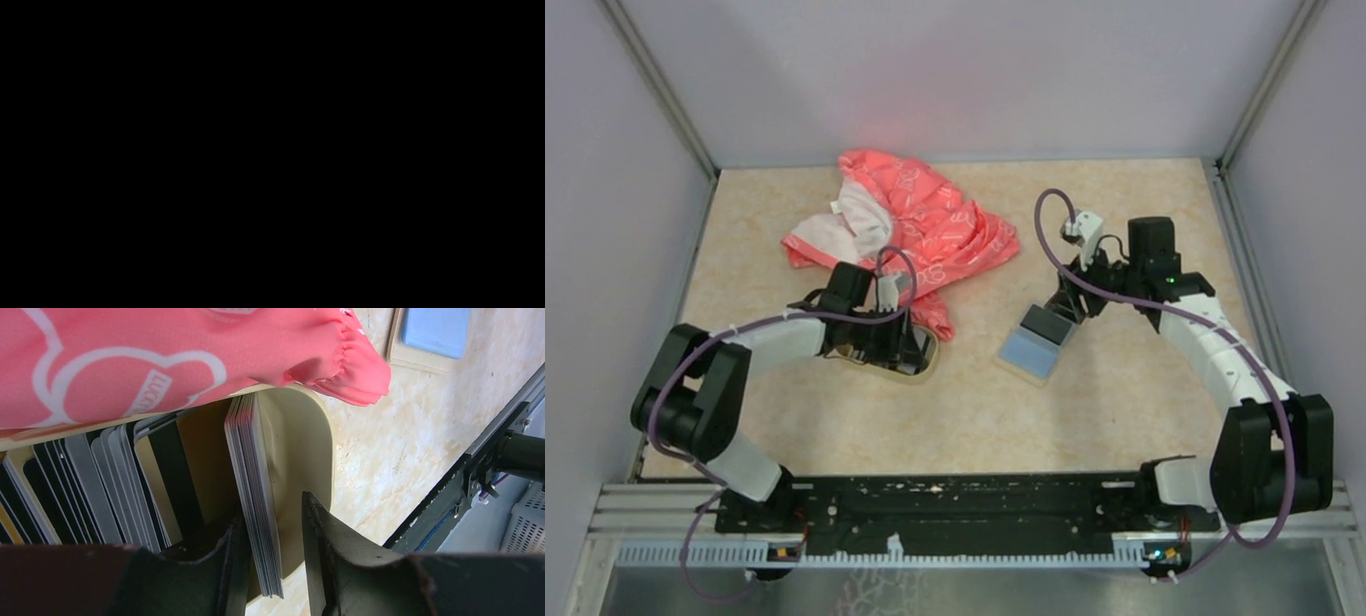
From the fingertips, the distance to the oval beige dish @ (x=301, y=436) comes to 4 centimetres.
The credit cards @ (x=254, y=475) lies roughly 5 centimetres from the fingertips.
